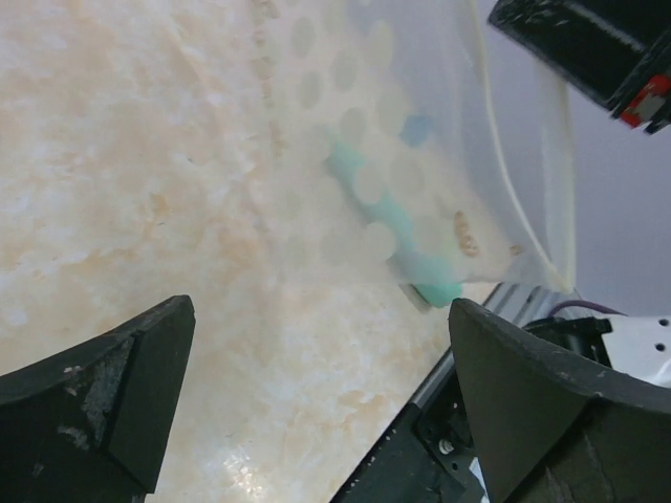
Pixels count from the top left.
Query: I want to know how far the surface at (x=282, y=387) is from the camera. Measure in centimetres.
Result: I'd say 37.2 centimetres.
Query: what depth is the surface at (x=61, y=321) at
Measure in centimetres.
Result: It's roughly 29.8 centimetres from the lens.
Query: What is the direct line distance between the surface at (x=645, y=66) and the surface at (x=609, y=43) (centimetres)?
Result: Best guess: 2.4 centimetres.
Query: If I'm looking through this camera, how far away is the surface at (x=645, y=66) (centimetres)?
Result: Depth: 17.7 centimetres.
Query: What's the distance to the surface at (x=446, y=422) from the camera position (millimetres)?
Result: The surface at (x=446, y=422) sits about 439 millimetres away.
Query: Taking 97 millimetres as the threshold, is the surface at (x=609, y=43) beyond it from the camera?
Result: Yes.
